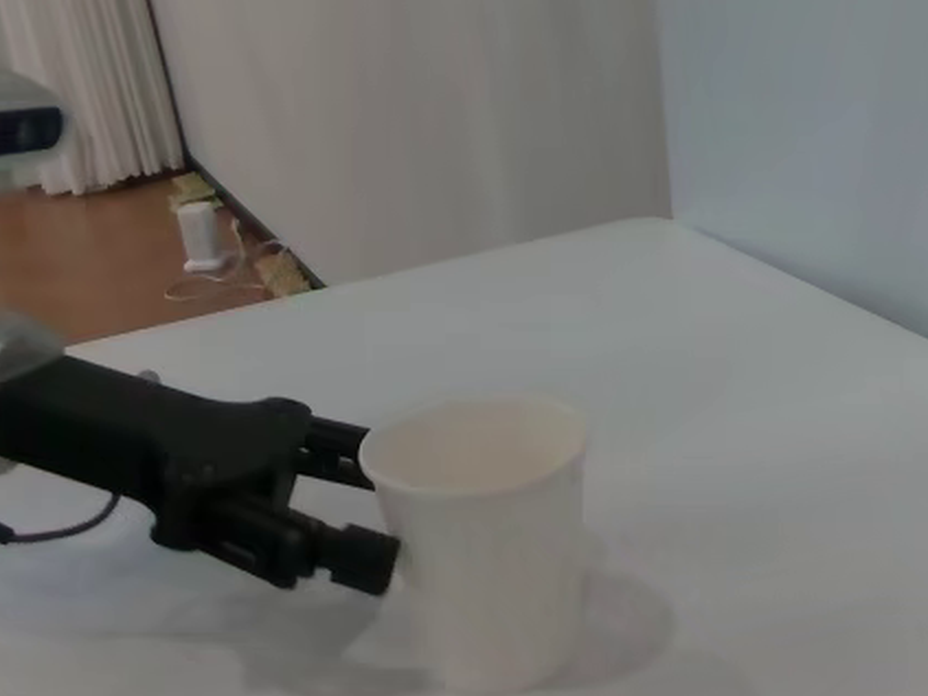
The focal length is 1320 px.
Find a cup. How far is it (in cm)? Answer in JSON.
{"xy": [461, 466], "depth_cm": 45.8}
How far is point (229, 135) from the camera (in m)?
2.676
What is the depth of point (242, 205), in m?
2.795
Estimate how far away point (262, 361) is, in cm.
72.2
